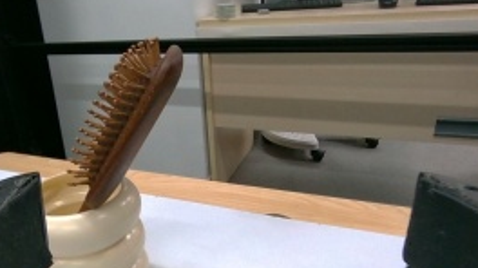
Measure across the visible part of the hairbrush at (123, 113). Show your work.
Physical size ≈ 10.8 cm
Edges: (83, 184), (159, 50)
Apparent size = sqrt((159 - 83)^2 + (184 - 50)^2) = 154 px
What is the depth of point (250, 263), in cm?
37.3
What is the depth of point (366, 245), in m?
0.383
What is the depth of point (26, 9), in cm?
142.2
